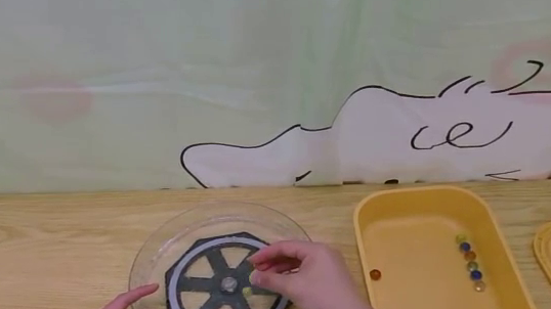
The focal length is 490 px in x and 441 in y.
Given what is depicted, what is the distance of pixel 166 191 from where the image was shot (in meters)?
0.708

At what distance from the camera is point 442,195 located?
0.610 m

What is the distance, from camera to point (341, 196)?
694mm

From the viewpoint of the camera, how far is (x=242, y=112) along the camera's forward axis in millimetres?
574

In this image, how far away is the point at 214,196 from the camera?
0.697 metres

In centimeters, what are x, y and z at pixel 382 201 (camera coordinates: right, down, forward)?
(13.8, 6.8, 63.1)

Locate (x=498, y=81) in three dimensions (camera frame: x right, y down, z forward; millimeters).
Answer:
(226, -81, 506)

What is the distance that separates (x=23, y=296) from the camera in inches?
23.81

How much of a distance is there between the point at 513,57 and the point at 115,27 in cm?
37.7

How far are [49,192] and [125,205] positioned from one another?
0.420 feet

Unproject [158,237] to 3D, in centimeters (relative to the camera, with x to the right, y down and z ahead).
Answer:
(-14.9, 11.8, 61.6)

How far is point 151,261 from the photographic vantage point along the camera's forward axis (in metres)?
0.608

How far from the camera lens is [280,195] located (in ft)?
2.311

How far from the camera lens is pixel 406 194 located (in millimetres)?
618

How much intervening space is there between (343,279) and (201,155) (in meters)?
0.298
